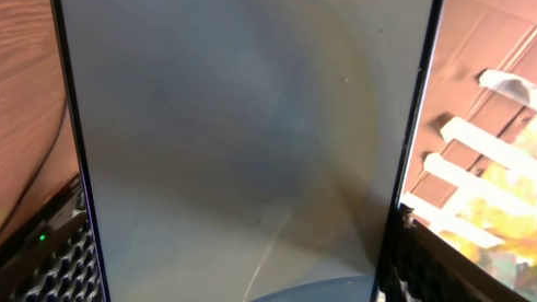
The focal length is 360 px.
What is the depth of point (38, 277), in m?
0.063
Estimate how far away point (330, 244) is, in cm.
8.8
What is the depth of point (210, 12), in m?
0.070
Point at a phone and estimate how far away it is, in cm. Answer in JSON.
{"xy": [248, 16], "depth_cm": 7.0}
